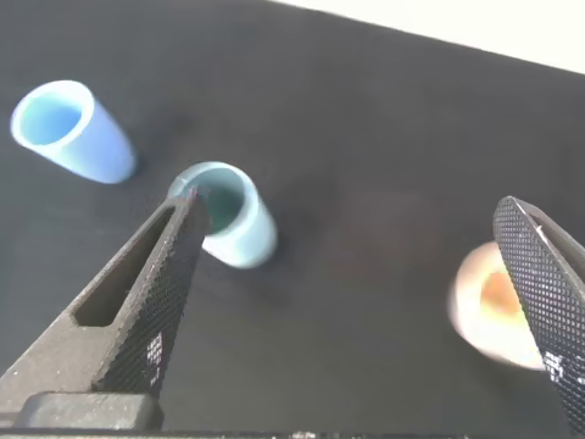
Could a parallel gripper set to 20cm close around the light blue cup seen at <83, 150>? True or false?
true
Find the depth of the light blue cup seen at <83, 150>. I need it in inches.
15.1in
